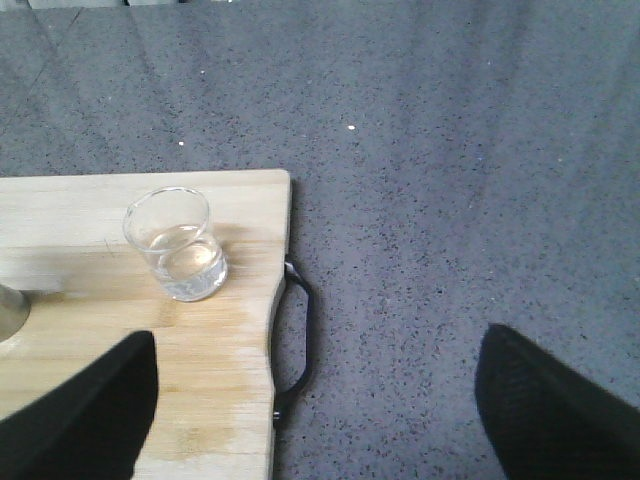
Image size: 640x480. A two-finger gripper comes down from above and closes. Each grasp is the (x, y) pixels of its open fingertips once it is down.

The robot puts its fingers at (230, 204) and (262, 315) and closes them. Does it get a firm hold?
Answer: No

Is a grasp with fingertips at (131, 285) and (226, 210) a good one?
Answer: Yes

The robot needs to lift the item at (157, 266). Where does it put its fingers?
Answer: [[123, 271], [234, 222]]

